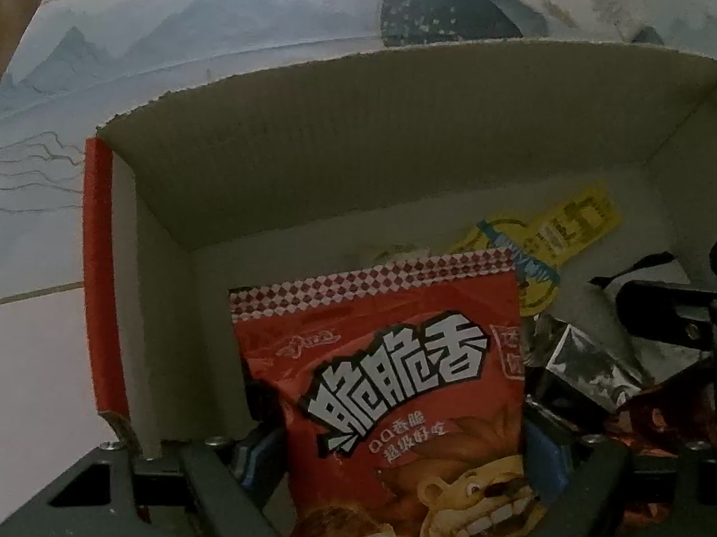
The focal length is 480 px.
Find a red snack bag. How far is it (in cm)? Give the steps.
Pixel: (395, 367)
Opposite edges: (286, 423), (523, 393)
Span in pixels = √((523 − 286)² + (423 − 393)²) = 239 px
True span ≈ 7.0 cm
Depth = focal length × true span / span in pixels = 480 × 7.0 / 239 = 14.1 cm
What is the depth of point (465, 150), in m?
0.203
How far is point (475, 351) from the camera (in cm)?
14.1
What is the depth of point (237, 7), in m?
0.278
